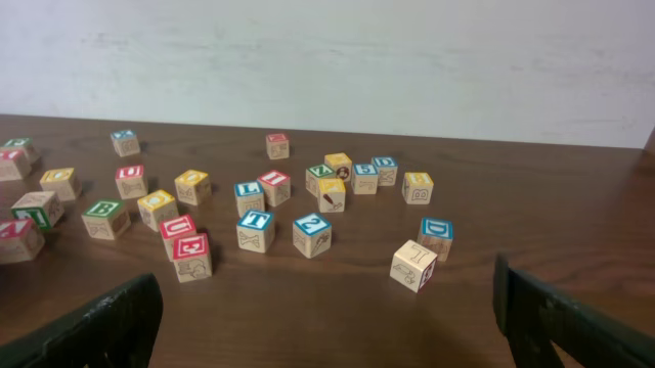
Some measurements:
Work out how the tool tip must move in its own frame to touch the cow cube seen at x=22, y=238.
11.3 in left, 4.2 in down, 7.3 in forward.

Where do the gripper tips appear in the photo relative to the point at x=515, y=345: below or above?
Above.

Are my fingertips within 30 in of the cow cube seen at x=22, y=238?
Yes.

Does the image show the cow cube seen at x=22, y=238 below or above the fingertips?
Above.

